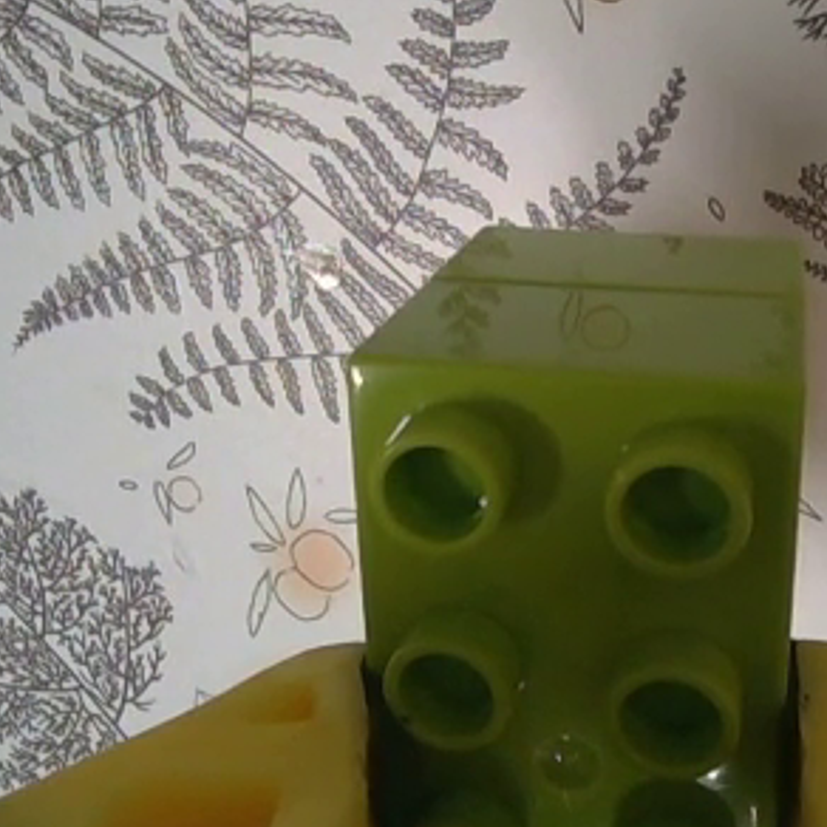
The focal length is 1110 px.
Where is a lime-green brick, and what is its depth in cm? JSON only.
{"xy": [582, 406], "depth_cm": 7.7}
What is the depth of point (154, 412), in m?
0.173
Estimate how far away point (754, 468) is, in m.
0.076
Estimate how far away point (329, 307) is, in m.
0.161
